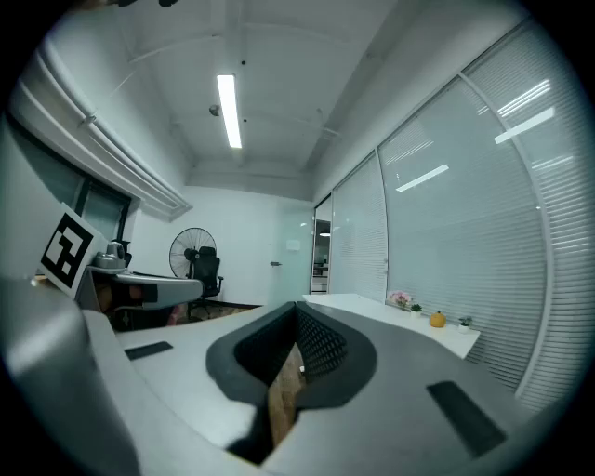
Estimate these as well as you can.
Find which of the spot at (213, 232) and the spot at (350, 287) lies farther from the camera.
the spot at (213, 232)

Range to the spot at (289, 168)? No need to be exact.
3.3 m

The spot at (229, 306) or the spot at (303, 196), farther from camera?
the spot at (303, 196)

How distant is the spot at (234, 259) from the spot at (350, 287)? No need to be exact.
2.2 m

